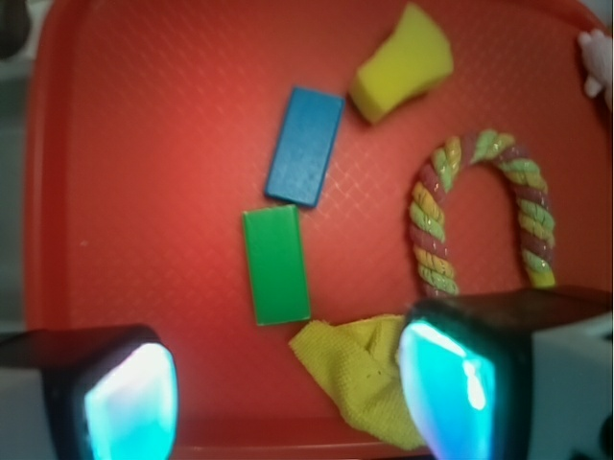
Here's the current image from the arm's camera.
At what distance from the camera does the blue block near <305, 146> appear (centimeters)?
Seen from the camera, the blue block near <305, 146> lies at a depth of 16.1 centimeters.
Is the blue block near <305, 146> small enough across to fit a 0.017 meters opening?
no
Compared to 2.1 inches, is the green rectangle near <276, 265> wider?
no
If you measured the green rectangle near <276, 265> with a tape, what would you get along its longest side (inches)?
The true length of the green rectangle near <276, 265>, not its pixel size, is 2.3 inches.
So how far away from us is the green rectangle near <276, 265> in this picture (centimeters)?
The camera sees the green rectangle near <276, 265> at a depth of 16.0 centimeters.
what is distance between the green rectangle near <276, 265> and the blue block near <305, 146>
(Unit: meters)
Straight-line distance, the green rectangle near <276, 265> to the blue block near <305, 146>: 0.063 meters.
